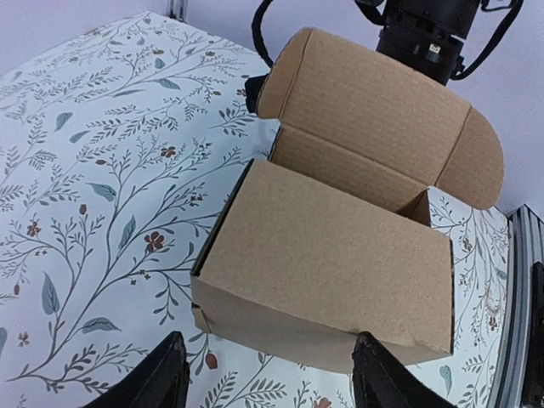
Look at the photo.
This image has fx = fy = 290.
Q1. What's the approach distance from the fingertips to the flowered table cloth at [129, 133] in cm?
A1. about 19.6 centimetres

Q2. Approach-axis distance from fingertips to the cardboard at [304, 267], please. (Unit: cm)
A2. about 2.1 centimetres

Q3. Is the robot's tool lined up with the cardboard at [304, 267], allowing 1 centimetre of error? Answer yes or no.
A3. no

